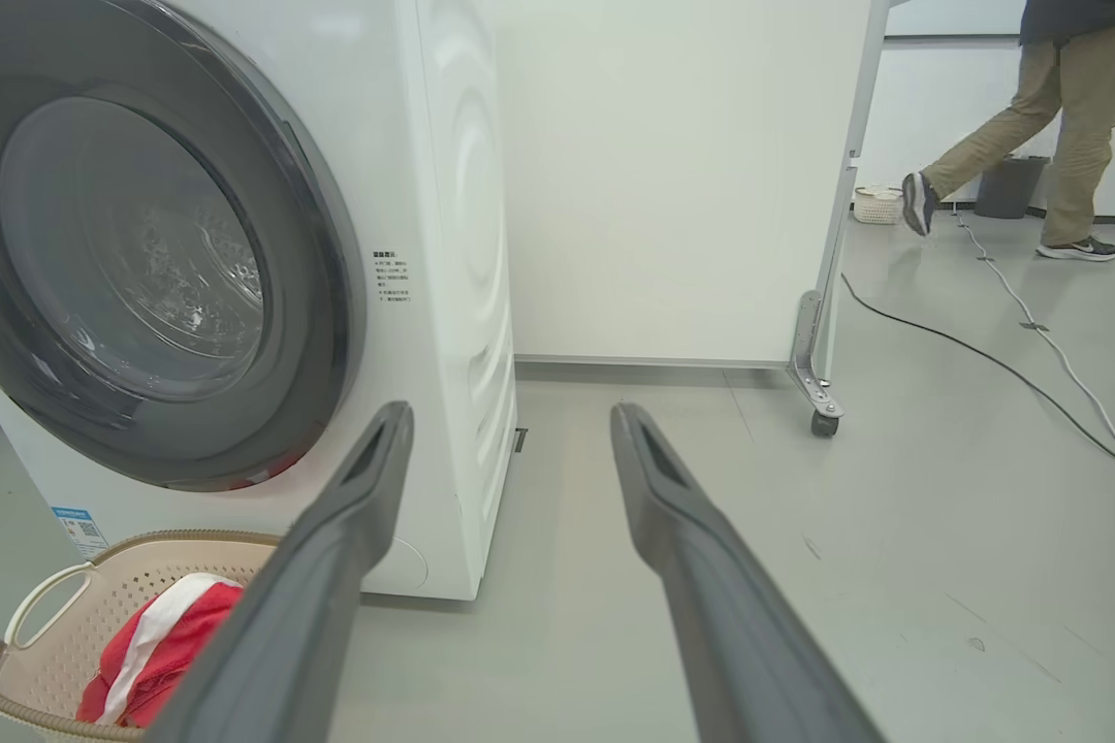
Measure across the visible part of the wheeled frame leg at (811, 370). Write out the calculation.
Actual size ≈ 24.6 cm
Edges: (800, 302), (823, 435)
Apparent size = √((823 − 800)² + (435 − 302)²) = 135 px
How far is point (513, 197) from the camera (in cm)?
92.8
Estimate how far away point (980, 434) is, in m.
0.794
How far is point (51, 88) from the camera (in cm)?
36.7
